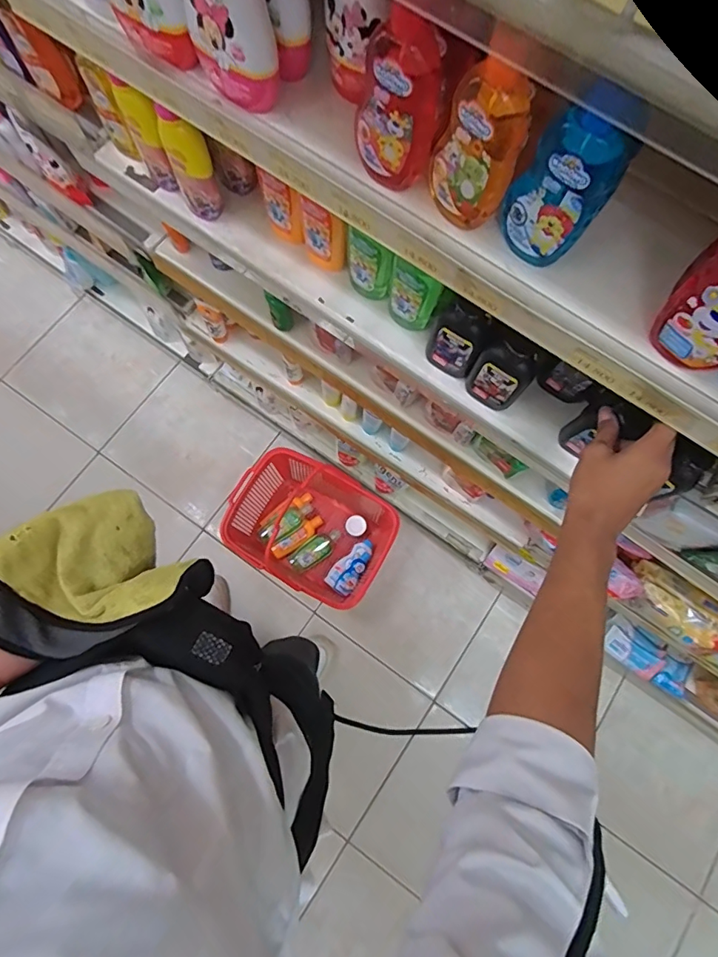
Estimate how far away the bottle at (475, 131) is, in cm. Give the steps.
Endpoints: (506, 60), (449, 222)
True span ≈ 13.3 cm
Span in pixels = sqrt((506 - 449)^2 + (222 - 60)^2) = 172 px
Focal length ≈ 490 px
Distance = focal length * true span / span in pixels = 490 * 13.3 / 172 = 37.9 cm
